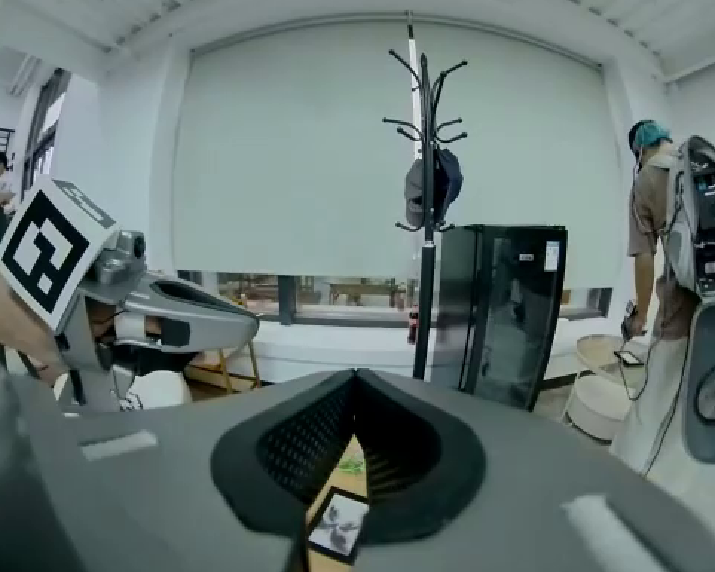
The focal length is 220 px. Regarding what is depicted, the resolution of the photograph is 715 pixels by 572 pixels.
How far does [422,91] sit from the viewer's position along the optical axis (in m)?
0.64

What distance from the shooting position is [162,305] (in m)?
0.12

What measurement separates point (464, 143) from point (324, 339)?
1.43m

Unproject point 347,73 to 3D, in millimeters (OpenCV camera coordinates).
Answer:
(-70, -1294, 1028)

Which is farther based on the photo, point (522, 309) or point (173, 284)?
point (522, 309)

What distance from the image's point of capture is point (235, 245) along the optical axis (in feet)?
4.42

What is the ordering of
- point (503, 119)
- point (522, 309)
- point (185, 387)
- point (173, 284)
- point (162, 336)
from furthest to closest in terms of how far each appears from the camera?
point (503, 119) → point (185, 387) → point (522, 309) → point (173, 284) → point (162, 336)

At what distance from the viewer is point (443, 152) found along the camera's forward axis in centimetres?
68.9

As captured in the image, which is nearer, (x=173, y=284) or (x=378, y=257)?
(x=173, y=284)

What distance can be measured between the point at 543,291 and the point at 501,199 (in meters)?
0.73

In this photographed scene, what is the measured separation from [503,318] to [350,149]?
1152 millimetres

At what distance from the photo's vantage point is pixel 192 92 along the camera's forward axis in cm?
109.8

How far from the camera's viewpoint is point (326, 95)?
3.529 feet

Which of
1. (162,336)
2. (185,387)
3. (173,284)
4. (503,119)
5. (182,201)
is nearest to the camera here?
(162,336)

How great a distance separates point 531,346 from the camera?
738 mm

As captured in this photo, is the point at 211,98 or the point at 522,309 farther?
the point at 211,98

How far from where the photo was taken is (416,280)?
4.280ft

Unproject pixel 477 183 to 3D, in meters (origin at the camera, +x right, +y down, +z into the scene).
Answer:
(0.708, -0.587, 1.135)

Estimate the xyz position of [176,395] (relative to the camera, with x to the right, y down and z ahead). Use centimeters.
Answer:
(-71.4, 45.6, 72.3)

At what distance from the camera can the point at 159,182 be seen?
1161 millimetres

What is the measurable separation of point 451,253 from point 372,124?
2.868ft

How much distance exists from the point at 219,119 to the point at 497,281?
186.5 centimetres

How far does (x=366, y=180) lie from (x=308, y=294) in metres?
0.83
